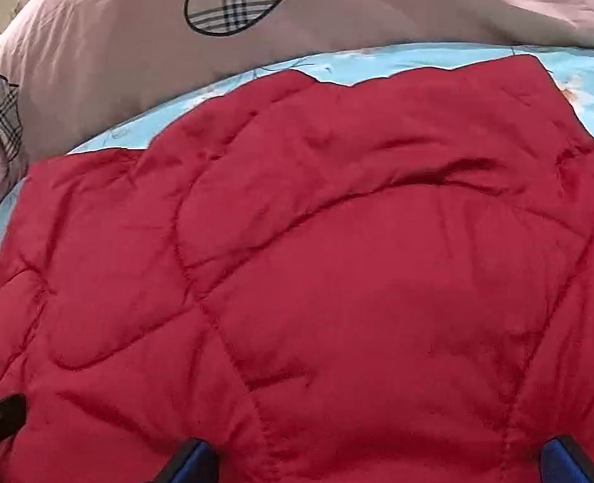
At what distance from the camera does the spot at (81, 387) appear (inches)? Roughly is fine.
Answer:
It's 5 in away.
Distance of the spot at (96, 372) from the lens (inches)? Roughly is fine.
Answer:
Estimated at 5 in.
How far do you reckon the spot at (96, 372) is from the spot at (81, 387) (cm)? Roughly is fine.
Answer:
1 cm
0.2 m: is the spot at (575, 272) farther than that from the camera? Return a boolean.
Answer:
false
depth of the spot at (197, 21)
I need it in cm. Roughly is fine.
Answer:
Somewhere near 44 cm.
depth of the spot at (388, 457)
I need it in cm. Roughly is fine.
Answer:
The depth is 9 cm.
